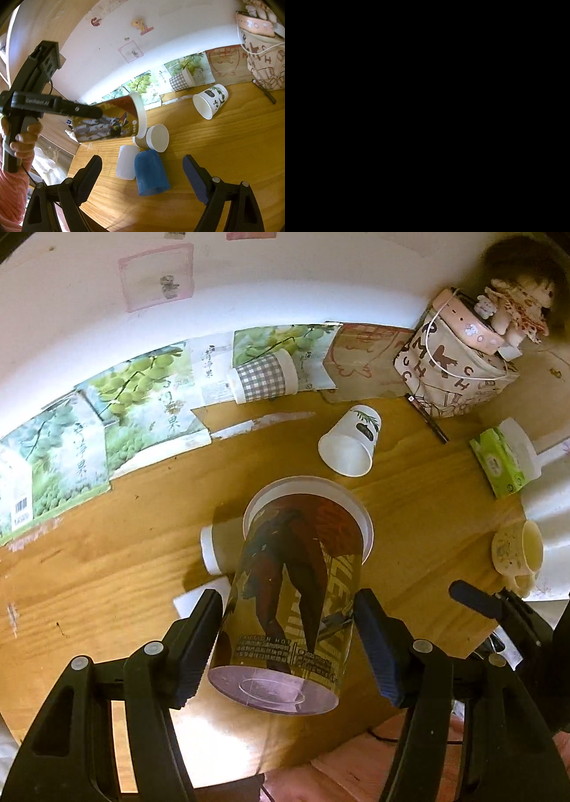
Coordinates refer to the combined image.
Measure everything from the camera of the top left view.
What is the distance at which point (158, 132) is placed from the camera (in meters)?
0.283

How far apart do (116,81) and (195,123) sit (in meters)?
0.371

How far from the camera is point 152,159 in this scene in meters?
0.244

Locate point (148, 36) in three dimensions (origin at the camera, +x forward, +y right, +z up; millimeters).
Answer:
(313, 19, 260)

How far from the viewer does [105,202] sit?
284 mm

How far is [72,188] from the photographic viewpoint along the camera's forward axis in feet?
0.197

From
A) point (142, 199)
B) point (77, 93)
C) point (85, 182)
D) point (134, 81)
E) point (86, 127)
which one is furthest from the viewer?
point (77, 93)

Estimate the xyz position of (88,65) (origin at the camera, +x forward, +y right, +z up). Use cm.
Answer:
(44.1, -23.9, 22.8)

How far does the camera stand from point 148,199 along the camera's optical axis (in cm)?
23.1

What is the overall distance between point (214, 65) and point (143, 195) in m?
0.461

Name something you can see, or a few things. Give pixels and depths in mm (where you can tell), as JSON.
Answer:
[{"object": "blue cup", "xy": [150, 172], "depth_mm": 221}, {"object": "translucent white cup", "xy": [126, 164], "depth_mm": 275}, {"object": "white panda cup", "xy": [211, 103], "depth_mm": 235}, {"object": "fabric bag", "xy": [267, 64]}, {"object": "pen", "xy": [266, 93]}, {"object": "checked cup", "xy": [182, 80], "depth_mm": 353}]

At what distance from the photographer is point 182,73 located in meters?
0.350

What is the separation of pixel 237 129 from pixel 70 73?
70.6cm

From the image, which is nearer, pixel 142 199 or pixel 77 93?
pixel 142 199

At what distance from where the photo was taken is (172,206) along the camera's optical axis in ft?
0.616

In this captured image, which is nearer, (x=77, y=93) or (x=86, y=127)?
(x=86, y=127)

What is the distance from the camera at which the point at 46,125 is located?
1.648ft

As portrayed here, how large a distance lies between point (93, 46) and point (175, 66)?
12.61 inches
